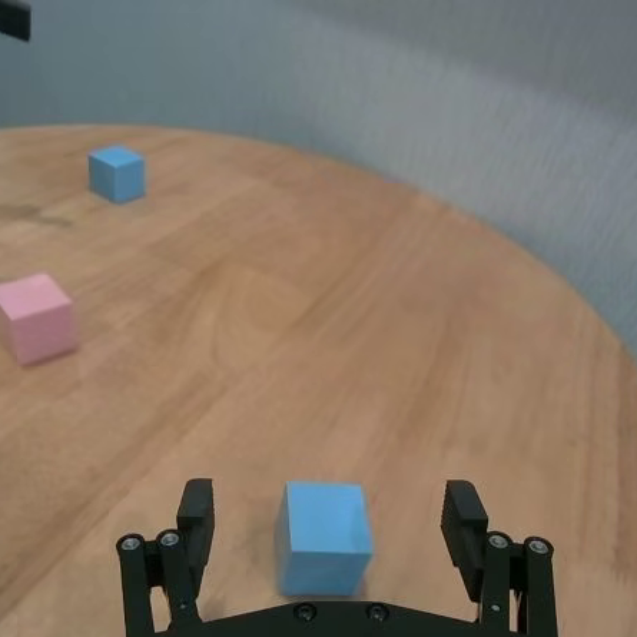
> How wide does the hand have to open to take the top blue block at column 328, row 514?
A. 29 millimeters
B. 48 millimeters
A
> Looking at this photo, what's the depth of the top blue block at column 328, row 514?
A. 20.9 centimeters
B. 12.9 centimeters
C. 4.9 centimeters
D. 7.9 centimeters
A
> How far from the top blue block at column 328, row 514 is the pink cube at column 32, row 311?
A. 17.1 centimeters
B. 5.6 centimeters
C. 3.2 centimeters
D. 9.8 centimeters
A
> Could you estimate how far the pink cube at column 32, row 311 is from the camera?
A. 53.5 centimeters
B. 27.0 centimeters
B
